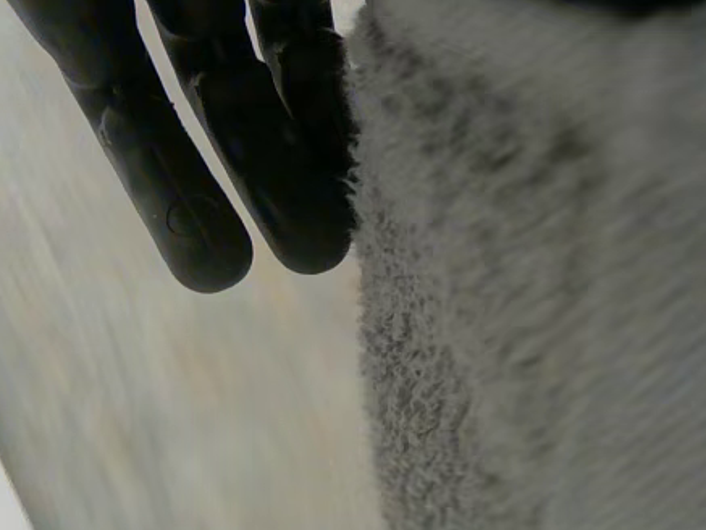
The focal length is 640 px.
Less than 0.27 m between the lens and the surface at (268, 492)? Write 1 for yes and 0 for no. -> 0
depth from camera for the surface at (312, 341)
A rough figure will do. -> 0.55 m
What's the straight distance from the surface at (15, 488) over to the surface at (362, 480)? A rough figure will do. -> 0.29 m
how far the surface at (243, 475) from the surface at (144, 364)
A rough figure will do. -> 0.13 m
What's the depth to the surface at (243, 475)? A rough figure will do. -> 0.54 m
what is distance of the surface at (28, 172) to the camera
A rough figure will do. -> 0.56 m
Can you measure the surface at (28, 172) to the surface at (312, 341)? A rough figure will do. -> 0.29 m
What distance is the surface at (15, 488) from the camera at? A rough figure will do. -> 0.54 m
